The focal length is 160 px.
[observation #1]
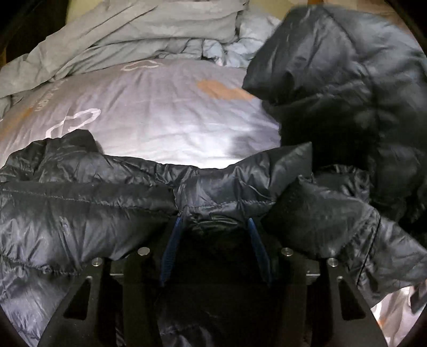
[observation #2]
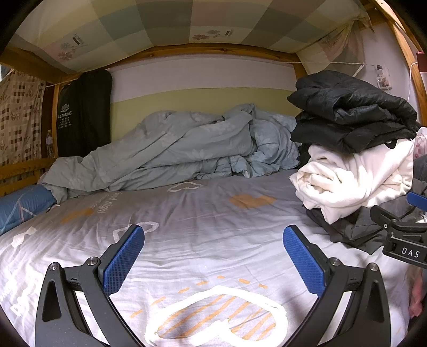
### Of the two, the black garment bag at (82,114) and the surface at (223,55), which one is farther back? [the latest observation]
surface at (223,55)

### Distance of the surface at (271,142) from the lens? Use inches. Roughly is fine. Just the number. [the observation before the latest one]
9

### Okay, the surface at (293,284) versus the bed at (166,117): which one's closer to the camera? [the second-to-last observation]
surface at (293,284)

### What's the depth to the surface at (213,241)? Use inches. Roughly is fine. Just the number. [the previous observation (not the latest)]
5

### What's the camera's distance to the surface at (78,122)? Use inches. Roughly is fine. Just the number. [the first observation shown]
8

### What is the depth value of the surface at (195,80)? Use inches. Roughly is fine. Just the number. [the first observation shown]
14

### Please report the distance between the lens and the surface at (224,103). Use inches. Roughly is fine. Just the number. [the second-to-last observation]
12

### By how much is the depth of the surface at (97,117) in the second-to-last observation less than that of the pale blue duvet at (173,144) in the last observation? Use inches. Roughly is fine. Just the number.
18

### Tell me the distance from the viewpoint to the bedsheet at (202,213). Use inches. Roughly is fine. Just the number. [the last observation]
16

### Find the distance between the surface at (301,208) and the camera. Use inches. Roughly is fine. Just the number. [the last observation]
14

